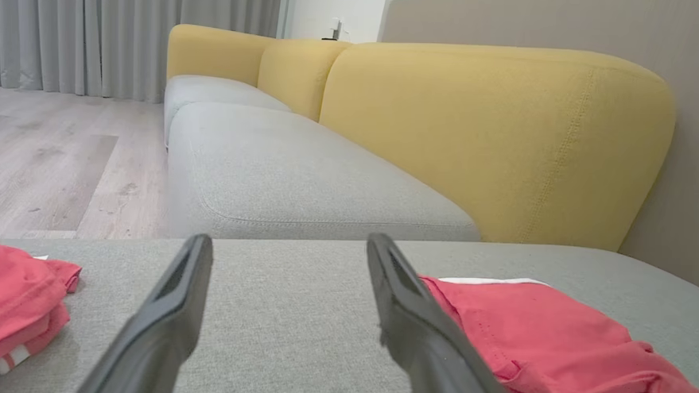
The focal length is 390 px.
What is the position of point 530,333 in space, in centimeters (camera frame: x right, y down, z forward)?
(12.2, 9.4, 27.6)

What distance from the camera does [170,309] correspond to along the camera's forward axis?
7.1 centimetres

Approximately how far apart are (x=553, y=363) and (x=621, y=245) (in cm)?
82.1

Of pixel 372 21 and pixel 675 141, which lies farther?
pixel 372 21

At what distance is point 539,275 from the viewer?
0.492m

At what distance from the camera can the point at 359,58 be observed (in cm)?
146.7

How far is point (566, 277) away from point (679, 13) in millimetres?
731

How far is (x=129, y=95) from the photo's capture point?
3.215 meters

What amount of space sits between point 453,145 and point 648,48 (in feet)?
1.470

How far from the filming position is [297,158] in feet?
2.758

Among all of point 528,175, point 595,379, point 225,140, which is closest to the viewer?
point 595,379

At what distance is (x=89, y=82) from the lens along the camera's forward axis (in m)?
3.038

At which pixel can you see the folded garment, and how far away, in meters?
(560, 352), 0.262 meters

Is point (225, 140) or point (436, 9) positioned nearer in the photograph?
point (225, 140)

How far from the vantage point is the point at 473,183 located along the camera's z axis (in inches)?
35.20

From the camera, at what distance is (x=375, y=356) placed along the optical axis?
0.278m

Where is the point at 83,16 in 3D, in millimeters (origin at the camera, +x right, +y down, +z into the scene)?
(-2119, -1468, 2872)

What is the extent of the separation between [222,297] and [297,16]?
10.250 feet
